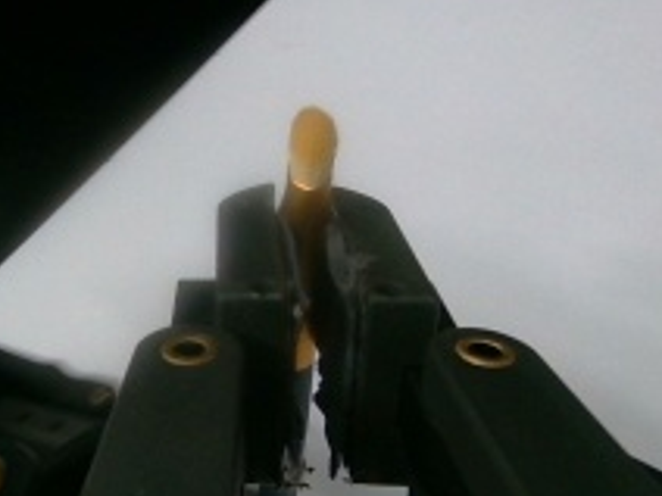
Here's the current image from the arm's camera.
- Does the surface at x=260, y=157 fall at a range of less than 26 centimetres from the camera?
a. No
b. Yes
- a
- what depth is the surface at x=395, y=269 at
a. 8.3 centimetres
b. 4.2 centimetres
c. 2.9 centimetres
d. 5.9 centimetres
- a
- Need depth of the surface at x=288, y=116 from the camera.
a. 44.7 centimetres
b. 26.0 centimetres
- a
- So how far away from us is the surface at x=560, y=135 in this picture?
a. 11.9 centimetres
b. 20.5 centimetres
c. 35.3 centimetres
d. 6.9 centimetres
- c
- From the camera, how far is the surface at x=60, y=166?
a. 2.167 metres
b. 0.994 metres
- b
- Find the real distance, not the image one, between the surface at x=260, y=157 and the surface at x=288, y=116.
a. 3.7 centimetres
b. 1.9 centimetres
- a
